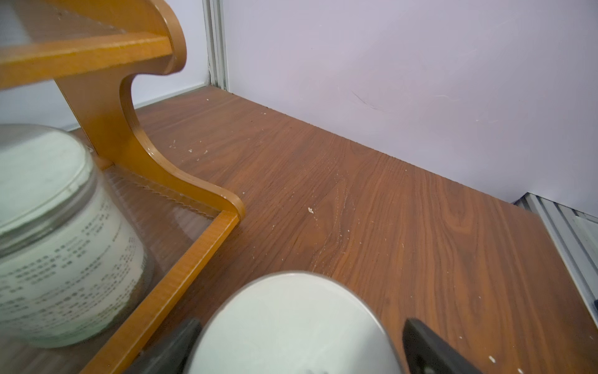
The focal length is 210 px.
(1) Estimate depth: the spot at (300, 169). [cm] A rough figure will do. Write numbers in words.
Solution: thirty-three centimetres
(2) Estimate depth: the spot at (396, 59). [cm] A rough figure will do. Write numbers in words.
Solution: thirty-seven centimetres
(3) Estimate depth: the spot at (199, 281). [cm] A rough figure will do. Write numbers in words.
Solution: nineteen centimetres
